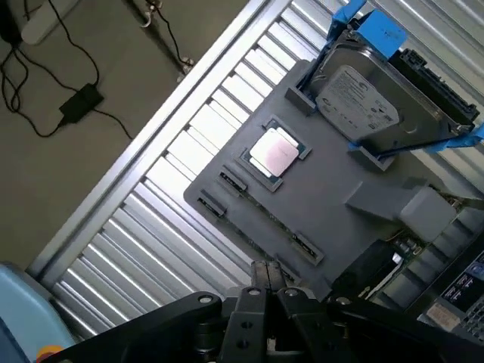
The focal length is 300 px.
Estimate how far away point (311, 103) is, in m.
0.291
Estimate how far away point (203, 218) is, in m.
0.342
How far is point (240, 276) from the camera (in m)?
0.346
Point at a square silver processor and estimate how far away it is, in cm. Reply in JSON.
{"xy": [274, 151], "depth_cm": 31.8}
